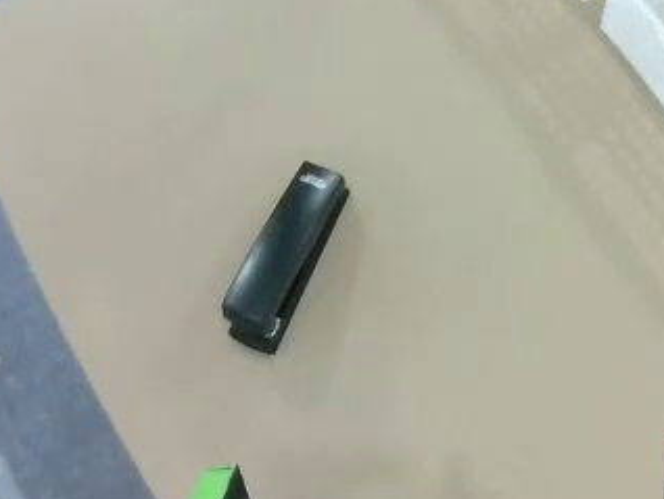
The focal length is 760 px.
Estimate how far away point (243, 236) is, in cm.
49.3
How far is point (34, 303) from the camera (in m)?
1.42
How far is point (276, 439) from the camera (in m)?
0.46
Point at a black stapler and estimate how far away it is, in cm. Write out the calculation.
Pixel: (264, 295)
Opposite edges: (255, 242), (312, 268)
Size in pixels = sqrt((312 - 255)**2 + (268 - 242)**2) = 63 px
True size ~ 3.8 cm
Distance = focal length * true size / size in pixels = 760 * 3.8 / 63 = 45.8 cm
